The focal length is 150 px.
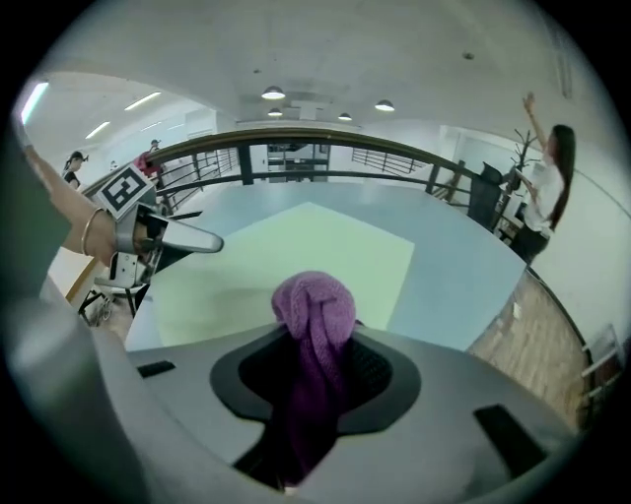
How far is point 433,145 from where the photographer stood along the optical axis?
336.3 cm

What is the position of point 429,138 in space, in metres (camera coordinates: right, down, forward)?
(3.527, -3.445, 3.360)

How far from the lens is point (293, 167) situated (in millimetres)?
7612

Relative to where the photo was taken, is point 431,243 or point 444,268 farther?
point 431,243

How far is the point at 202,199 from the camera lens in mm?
2637

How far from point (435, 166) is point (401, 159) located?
4908mm

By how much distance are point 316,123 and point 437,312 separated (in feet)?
26.130

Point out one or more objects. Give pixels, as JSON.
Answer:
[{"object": "purple cloth", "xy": [314, 306]}]

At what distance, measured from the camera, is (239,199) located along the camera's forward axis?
51.5cm

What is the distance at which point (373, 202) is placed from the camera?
55.8 cm

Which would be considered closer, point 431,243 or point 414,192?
point 431,243

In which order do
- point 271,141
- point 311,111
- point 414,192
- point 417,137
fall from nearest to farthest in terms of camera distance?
point 271,141
point 414,192
point 417,137
point 311,111

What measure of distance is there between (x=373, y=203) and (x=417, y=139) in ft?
18.614

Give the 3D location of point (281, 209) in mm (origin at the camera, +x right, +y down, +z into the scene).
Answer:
(-112, -121, 453)

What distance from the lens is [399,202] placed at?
594 millimetres

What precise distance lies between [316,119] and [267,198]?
747.2 cm

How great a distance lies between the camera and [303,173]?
0.795 metres

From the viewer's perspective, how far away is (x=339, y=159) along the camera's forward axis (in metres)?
7.606
